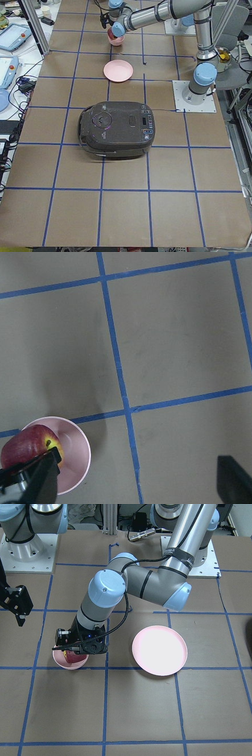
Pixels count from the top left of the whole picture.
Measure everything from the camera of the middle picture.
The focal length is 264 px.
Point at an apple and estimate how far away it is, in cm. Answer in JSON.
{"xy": [26, 447], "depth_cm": 34.9}
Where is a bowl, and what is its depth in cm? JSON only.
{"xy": [77, 459], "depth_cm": 44.3}
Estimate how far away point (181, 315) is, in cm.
46.6
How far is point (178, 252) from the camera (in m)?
0.469
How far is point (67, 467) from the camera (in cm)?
43.8
